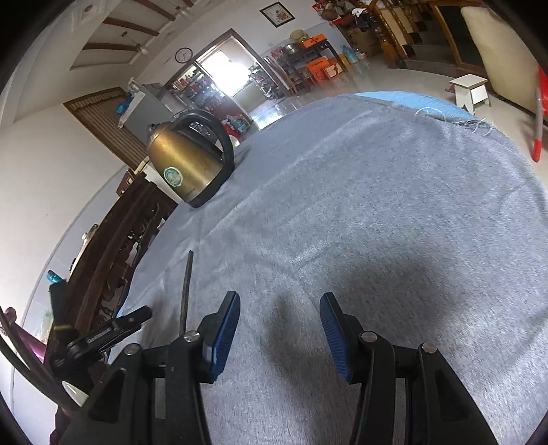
[INFO] distance camera to the surface at column 240, row 288 (metres): 0.221
[INFO] the surface at column 229, row 151 depth value (metres): 0.430
[INFO] camera-to-surface at column 304, row 300 distance (metres): 0.165
[INFO] the surface at column 258, row 74 → the surface at column 332, row 200 length (metres): 4.818
[INFO] camera distance difference the surface at column 198, row 93 vs the surface at column 252, row 283 (metres): 3.163
